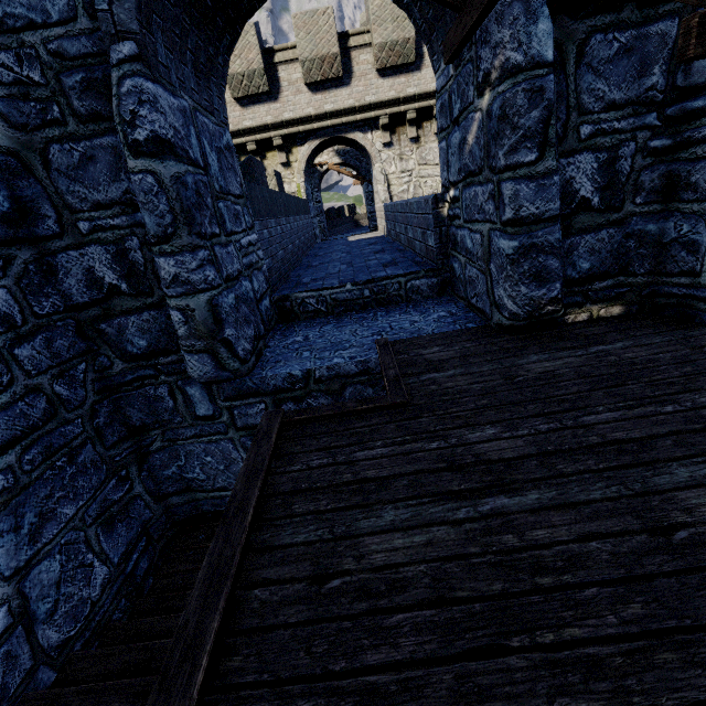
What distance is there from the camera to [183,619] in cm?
147

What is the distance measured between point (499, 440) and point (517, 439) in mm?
112

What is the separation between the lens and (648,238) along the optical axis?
340 centimetres

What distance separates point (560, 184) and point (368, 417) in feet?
9.17

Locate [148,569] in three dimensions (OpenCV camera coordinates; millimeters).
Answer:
(-2396, 2538, 4133)

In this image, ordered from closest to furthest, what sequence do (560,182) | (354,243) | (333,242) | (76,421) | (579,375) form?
(579,375) → (560,182) → (76,421) → (354,243) → (333,242)

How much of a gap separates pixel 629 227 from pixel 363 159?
20200 mm

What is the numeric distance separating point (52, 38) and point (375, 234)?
455 inches

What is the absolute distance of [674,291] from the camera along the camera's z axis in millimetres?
3395

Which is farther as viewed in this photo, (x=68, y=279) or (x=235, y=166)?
(x=235, y=166)

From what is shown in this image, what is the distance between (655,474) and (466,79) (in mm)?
3854

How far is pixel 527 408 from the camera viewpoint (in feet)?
8.21

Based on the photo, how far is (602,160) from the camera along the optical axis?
10.5ft

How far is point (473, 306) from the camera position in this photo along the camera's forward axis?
4574 millimetres

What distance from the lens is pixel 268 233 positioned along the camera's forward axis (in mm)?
6207

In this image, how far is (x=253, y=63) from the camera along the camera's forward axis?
1168cm

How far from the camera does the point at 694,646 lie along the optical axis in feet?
3.80

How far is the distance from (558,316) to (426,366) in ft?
4.76

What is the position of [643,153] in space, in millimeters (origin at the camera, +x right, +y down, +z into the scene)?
(2609, -1787, 3168)

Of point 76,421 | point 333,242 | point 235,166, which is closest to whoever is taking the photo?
point 76,421

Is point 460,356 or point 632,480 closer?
point 632,480

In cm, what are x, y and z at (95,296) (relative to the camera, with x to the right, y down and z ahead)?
(-259, -57, 355)

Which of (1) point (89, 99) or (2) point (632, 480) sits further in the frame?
(1) point (89, 99)
